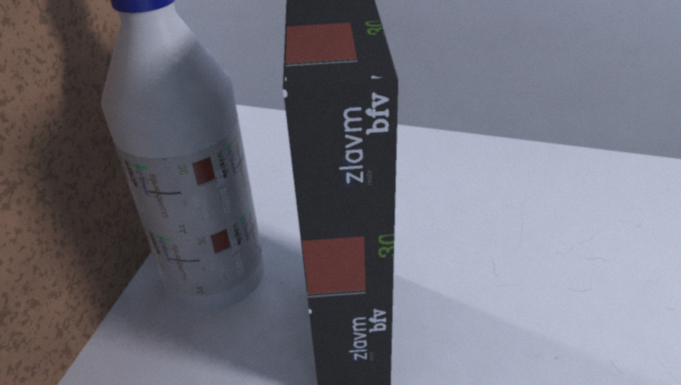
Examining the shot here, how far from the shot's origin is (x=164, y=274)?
1.163ft

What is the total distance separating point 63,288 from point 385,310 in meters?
0.18

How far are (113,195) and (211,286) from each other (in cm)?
8.4

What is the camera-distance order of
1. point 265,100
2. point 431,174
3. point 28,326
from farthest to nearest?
point 265,100 > point 431,174 > point 28,326

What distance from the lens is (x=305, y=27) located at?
0.23 metres

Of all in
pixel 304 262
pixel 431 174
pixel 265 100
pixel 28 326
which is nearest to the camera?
pixel 304 262

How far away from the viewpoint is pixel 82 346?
344mm

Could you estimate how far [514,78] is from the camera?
0.69 m

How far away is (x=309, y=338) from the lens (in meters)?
0.34

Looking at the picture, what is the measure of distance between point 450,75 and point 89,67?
48.9 cm

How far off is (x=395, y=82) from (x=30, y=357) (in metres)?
0.25

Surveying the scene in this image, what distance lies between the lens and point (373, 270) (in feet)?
0.83

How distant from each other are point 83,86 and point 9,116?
0.06m

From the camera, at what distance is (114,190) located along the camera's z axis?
35.7cm

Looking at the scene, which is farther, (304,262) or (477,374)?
(477,374)

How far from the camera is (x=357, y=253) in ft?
0.81

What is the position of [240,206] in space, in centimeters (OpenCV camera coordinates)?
(-5.8, 0.8, 33.3)

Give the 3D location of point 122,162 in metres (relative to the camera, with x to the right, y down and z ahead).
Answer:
(-0.117, -0.016, 0.305)

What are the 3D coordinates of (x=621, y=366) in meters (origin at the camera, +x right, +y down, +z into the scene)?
(0.157, 0.098, 0.320)

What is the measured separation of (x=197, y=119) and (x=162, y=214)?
63 millimetres

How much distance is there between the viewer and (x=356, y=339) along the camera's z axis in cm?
28.4

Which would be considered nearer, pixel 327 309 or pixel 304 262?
pixel 304 262

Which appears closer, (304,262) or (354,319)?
(304,262)
